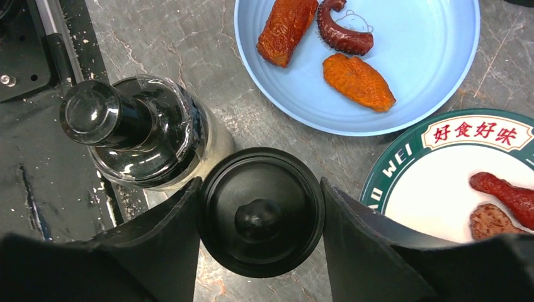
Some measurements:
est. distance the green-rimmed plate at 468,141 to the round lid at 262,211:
20.5cm.
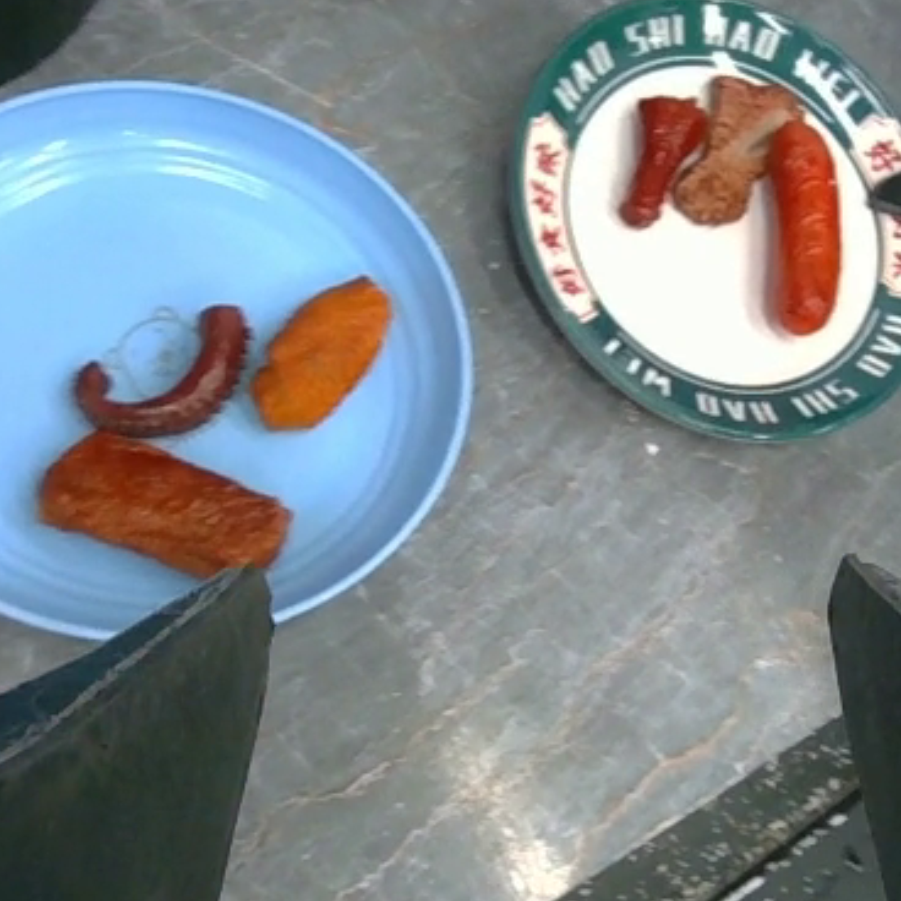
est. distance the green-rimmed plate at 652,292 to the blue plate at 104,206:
20.9cm.
